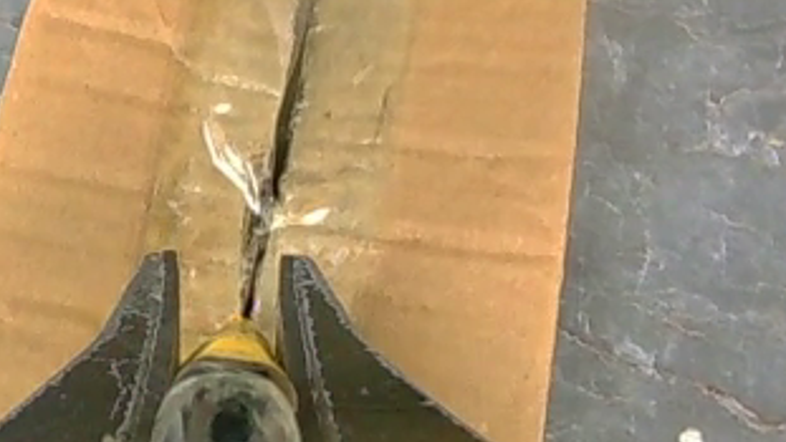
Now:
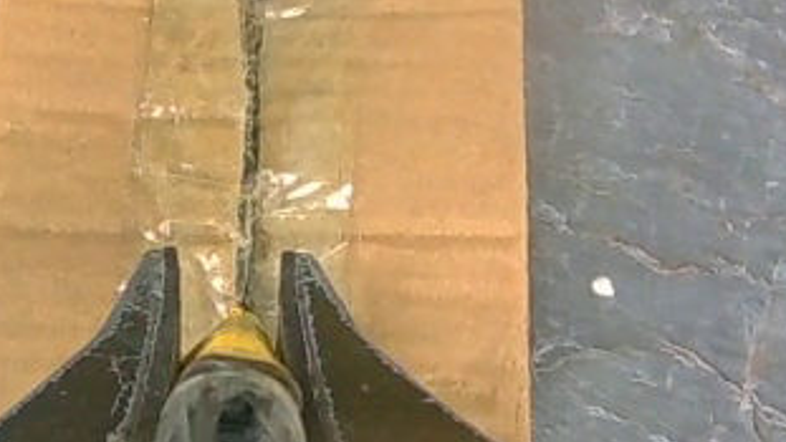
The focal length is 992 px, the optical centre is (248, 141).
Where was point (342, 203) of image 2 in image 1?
hidden
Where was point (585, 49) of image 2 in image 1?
[683, 169]
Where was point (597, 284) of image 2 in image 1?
[686, 437]
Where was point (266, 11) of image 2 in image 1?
moved
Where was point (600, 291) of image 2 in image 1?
out of view
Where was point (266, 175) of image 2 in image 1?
hidden
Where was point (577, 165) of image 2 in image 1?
[669, 301]
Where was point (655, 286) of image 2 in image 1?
out of view
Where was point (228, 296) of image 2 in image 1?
out of view
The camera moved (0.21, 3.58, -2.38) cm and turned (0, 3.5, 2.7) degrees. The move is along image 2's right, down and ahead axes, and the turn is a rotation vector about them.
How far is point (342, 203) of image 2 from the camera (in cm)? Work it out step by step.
In image 1: hidden, so can't triangulate
Depth by eye ≈ 19.6 cm
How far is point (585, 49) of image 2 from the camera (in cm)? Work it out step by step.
In image 1: (683, 169)
Lens distortion: small
Without the rotation = (683, 169) rotated by (0, -3.5, -2.7) degrees = (613, 150)
Disparity in y = 150 - 49 = 101 px
Pixels from centre = 150 - 141 = 9 px
Depth = (focal length * move down - pixels from centre * move ahead) / disparity = (992 * 3.58 - 9 * (-2.38)) / 101 = (3551.36 - (-21.42)) / 101 = 3572.78 / 101 = 35.4 cm
